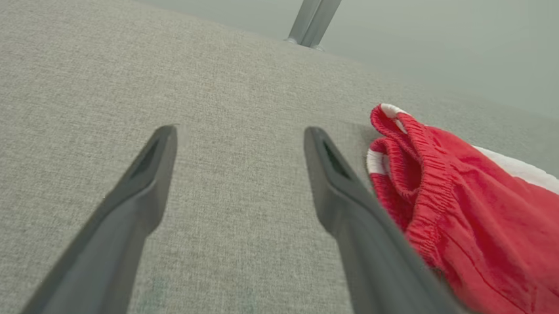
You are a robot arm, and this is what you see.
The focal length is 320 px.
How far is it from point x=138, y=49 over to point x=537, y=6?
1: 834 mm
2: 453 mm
1
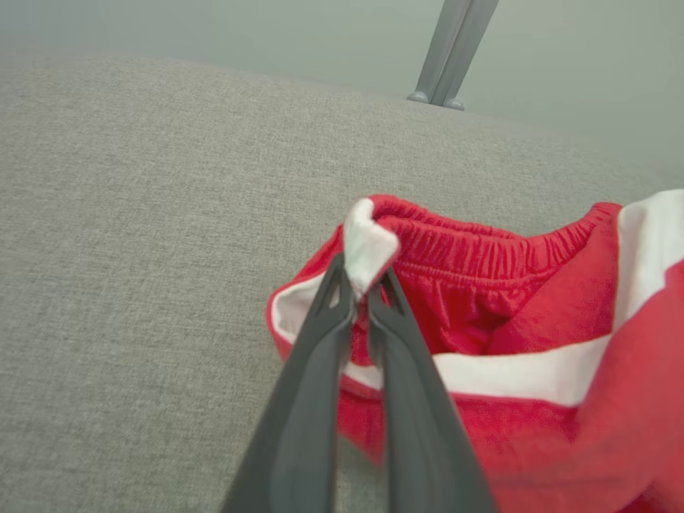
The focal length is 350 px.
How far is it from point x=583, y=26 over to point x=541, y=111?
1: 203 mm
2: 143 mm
2
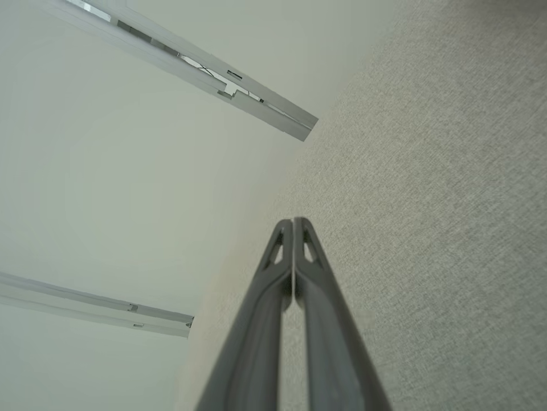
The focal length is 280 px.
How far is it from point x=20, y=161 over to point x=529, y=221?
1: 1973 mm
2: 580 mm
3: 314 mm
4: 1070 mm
4
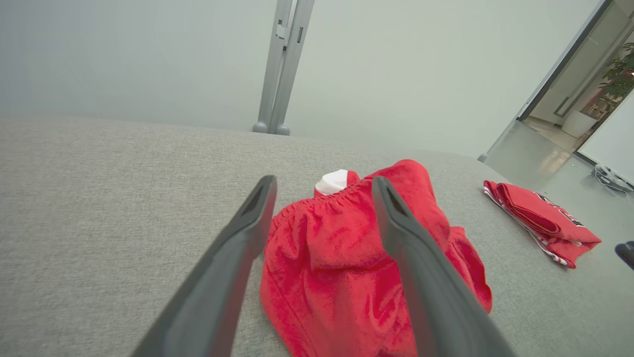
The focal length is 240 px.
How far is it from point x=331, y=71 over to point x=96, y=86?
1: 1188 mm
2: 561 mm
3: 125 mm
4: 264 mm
2
